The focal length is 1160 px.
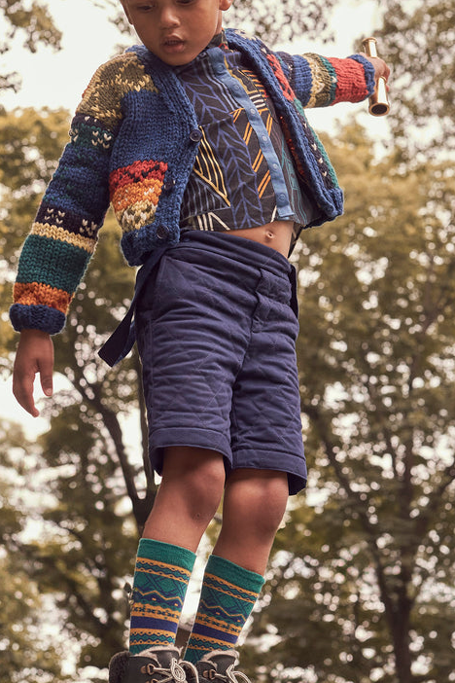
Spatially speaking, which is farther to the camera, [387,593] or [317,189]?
[387,593]

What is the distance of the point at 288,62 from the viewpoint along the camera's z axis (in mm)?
3395

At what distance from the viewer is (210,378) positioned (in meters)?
2.58

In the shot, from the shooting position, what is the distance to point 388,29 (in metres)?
12.1

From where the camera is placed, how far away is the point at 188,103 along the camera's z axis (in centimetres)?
291

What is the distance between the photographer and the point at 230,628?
2732mm

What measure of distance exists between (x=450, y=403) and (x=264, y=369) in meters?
12.3

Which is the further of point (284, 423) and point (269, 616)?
point (269, 616)

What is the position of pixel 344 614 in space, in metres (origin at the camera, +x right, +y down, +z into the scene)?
(1.47, 3.43, 14.75)

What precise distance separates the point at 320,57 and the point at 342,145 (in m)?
15.7

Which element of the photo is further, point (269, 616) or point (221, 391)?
point (269, 616)

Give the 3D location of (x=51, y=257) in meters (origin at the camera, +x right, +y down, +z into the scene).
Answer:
(-0.44, -0.21, 2.90)

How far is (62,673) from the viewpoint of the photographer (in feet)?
55.0

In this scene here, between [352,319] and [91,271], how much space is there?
4.03 m

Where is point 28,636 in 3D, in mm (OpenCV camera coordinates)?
(-2937, 4354, 17246)

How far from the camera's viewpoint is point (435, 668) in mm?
13793

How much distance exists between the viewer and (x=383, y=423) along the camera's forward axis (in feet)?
48.2

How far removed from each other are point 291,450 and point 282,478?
0.07 metres

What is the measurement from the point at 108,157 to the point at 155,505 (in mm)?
928

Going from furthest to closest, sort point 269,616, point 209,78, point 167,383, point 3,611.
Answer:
point 3,611 > point 269,616 > point 209,78 > point 167,383

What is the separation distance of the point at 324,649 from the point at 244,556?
1192cm

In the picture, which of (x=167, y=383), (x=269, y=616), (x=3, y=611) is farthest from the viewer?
(x=3, y=611)

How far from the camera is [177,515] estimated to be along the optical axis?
2.52 meters
